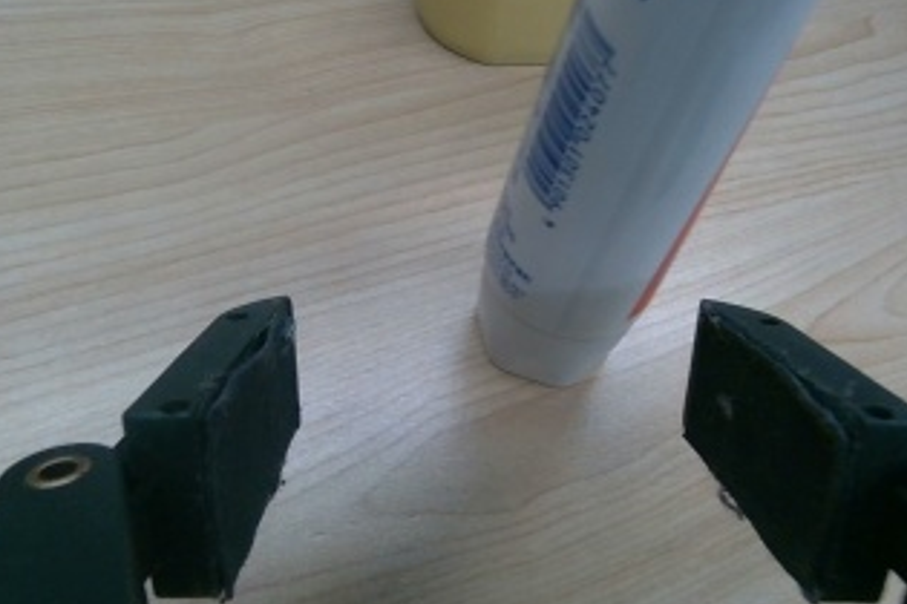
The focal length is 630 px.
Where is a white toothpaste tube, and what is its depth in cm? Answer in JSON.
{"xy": [683, 30], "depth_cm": 7.8}
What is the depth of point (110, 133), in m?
0.189
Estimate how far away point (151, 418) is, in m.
0.065
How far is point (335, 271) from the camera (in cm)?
16.8
